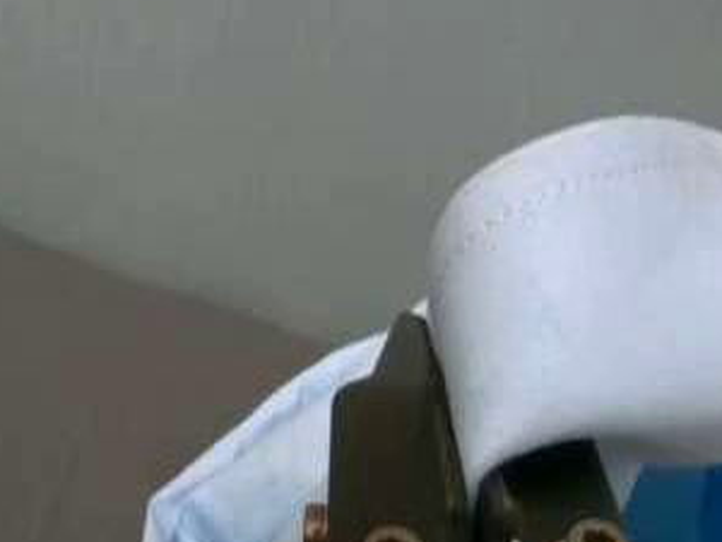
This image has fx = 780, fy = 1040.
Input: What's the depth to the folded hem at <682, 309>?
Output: Approximately 114mm.
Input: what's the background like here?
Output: it's a plain backdrop, greenish grey at the top and brownish on the lower left.
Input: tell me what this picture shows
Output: a close-up of dark gripper fingers by a curled piece of white stitched fabric, with some pale blue material behind and a bit of bright blue in the corner.
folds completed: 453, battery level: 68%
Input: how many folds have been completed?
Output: 453 folds have been completed.
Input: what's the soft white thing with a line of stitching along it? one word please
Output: fabric
